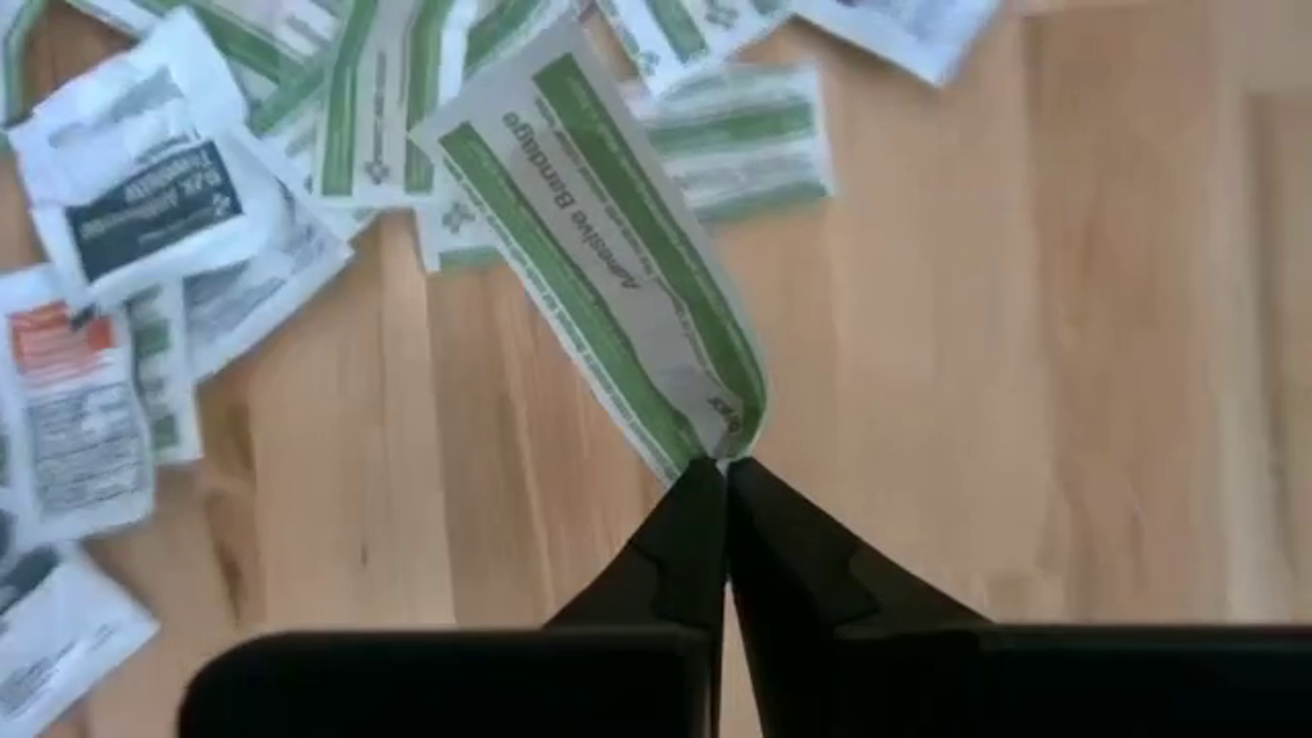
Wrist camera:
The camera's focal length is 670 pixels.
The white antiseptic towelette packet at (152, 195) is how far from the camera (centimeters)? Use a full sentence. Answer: Seen from the camera, the white antiseptic towelette packet at (152, 195) lies at a depth of 14.6 centimeters.
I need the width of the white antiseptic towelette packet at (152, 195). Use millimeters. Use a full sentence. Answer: The width across the white antiseptic towelette packet at (152, 195) works out to 52 millimeters.
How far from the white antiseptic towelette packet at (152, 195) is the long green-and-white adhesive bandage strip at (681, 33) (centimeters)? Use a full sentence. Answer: The segment joining the long green-and-white adhesive bandage strip at (681, 33) and the white antiseptic towelette packet at (152, 195) has a length of 12.2 centimeters.
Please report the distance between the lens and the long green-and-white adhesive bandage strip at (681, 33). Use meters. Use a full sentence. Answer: The camera is separated from the long green-and-white adhesive bandage strip at (681, 33) by 0.140 meters.
